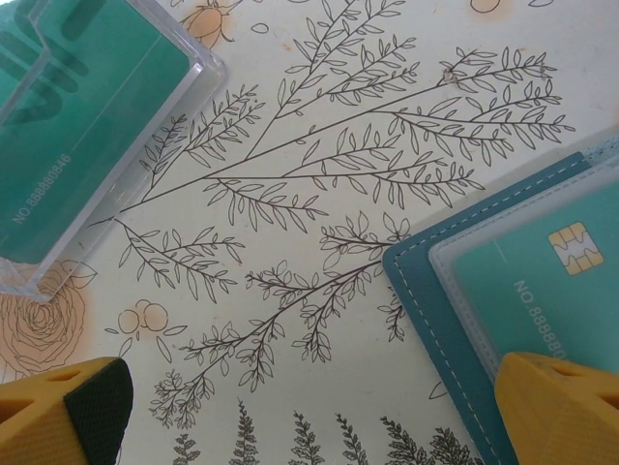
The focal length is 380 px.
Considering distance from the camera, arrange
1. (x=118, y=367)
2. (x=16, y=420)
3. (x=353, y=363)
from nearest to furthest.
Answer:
(x=16, y=420) < (x=118, y=367) < (x=353, y=363)

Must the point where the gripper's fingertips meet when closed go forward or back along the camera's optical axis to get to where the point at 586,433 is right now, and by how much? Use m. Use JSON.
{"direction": "back", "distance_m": 0.028}

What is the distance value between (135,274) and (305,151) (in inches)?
2.79

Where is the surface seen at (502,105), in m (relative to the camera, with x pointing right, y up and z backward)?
(0.056, 0.036, -0.107)

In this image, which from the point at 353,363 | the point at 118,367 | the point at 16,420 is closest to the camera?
the point at 16,420

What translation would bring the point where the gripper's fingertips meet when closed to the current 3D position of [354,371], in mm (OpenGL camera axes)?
(12, -5, -17)

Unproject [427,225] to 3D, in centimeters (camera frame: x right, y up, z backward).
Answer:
(3.5, 0.2, -10.9)

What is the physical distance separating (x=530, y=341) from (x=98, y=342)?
0.134m

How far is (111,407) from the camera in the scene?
86 mm

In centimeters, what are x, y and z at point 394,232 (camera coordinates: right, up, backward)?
(2.6, 0.0, -11.1)

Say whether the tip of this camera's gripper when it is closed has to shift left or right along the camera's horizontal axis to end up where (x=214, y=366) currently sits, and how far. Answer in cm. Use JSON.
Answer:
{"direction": "left", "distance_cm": 3.1}

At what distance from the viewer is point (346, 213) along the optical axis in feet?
0.376

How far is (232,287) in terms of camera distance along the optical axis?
0.121 m

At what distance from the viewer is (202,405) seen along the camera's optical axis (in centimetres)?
12.0

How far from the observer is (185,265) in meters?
0.125

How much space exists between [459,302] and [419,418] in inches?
1.38

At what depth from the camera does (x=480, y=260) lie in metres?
0.099

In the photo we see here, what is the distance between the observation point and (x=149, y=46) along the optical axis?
11.2cm

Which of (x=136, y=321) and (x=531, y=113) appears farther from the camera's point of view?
(x=136, y=321)

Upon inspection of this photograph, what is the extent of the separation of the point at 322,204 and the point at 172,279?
5.6cm

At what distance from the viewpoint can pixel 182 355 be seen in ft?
0.404

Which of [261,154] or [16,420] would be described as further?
[261,154]

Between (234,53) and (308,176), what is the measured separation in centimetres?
5.1

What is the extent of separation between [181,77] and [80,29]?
29 millimetres

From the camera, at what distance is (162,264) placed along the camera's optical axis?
5.02 inches

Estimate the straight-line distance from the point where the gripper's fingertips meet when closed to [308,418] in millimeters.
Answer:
27

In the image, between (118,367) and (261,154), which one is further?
(261,154)
